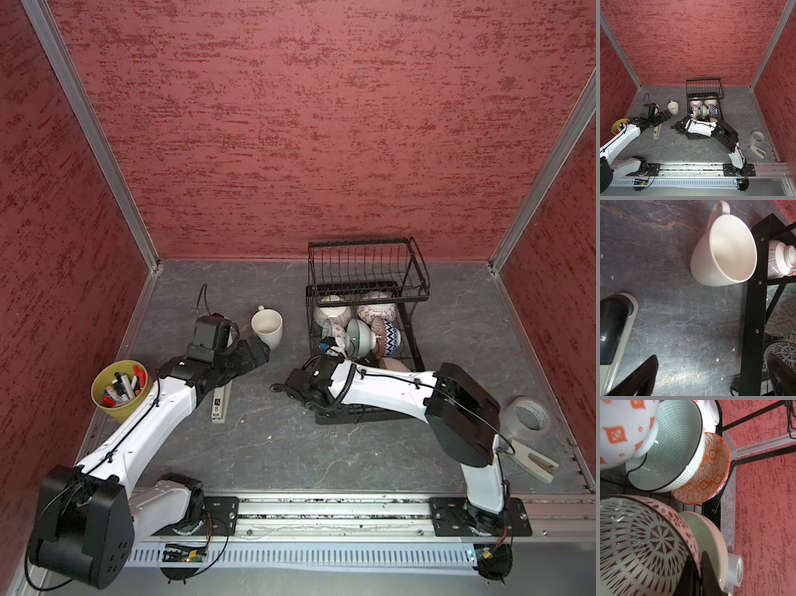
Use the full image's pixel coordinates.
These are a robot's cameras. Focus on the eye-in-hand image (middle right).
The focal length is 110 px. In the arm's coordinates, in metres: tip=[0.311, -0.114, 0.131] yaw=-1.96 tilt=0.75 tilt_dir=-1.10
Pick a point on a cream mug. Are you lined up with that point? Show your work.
Cream mug: pixel (726, 251)
Where the gripper would land if it went straight down: (675, 332)
Error right in the picture ~ 0.071 m
Error up in the picture ~ 0.134 m
Picture right, in the arm's axes = (cos(yaw), sin(yaw)) = (cos(-1.96), sin(-1.96)) = (-0.379, -0.925)
Picture up, in the arm's axes = (-sin(yaw), cos(yaw)) = (0.925, -0.379)
Move = error right * picture right + error up * picture up = 0.071 * (-0.379, -0.925) + 0.134 * (0.925, -0.379) = (0.097, -0.116) m
Goal = tip + move = (0.311, -0.114) + (0.097, -0.116) = (0.408, -0.230) m
Length of the move = sqrt(0.097**2 + (-0.116)**2) = 0.151 m
Lined up (within 0.02 m)? 0.151 >= 0.02, so no
